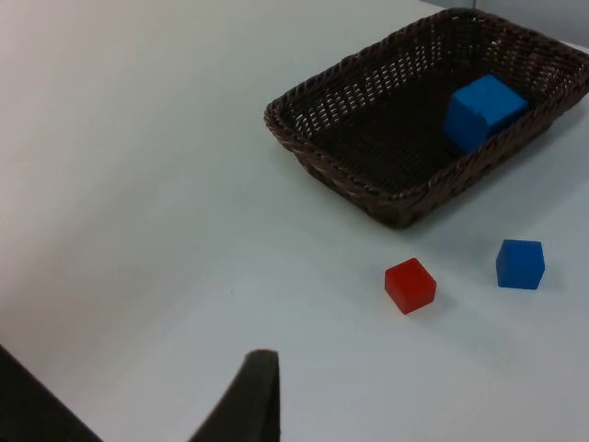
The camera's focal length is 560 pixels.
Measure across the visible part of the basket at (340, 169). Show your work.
Actual span: about 27.4 cm
Edges: (317, 178), (544, 36)
Span in pixels = sqrt((544 - 317)^2 + (178 - 36)^2) = 268 px
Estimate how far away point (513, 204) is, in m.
0.52
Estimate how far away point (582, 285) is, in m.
0.46
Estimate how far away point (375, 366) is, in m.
0.42
